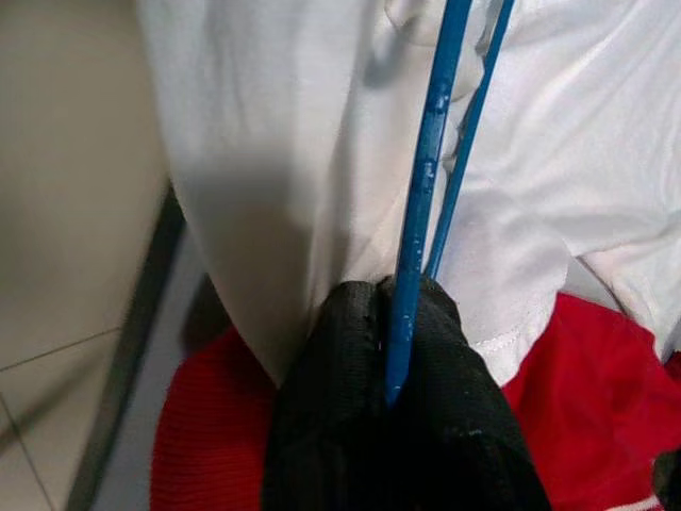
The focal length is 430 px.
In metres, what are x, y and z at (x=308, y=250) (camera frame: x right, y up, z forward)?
(-0.008, 0.000, 0.087)

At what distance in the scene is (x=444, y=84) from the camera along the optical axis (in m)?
0.062

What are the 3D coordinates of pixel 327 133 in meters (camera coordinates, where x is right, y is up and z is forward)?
(-0.004, 0.024, 0.088)

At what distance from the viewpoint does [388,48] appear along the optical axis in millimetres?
93

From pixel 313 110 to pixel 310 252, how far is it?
29 mm

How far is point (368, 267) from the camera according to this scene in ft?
0.302

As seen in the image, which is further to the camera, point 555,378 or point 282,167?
point 555,378

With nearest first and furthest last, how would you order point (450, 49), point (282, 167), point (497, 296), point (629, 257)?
1. point (450, 49)
2. point (282, 167)
3. point (497, 296)
4. point (629, 257)

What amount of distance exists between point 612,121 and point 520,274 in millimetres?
114

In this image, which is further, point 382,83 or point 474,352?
point 382,83

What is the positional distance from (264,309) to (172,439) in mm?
29

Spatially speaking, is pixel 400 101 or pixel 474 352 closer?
pixel 474 352

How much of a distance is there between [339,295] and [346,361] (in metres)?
0.019

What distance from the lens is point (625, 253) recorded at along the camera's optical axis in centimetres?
24.0

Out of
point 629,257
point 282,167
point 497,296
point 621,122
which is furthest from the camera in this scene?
point 629,257

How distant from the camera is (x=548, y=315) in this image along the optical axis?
138 mm

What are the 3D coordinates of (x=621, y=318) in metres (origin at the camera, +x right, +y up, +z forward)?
(0.142, -0.034, 0.220)

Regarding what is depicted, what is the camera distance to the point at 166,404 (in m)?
0.083

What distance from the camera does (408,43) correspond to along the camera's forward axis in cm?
9.5

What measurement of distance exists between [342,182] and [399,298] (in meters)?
0.036

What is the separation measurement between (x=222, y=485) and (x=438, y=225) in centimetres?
7.9

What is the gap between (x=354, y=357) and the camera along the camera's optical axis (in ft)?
0.208

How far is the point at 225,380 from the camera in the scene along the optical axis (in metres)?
0.082
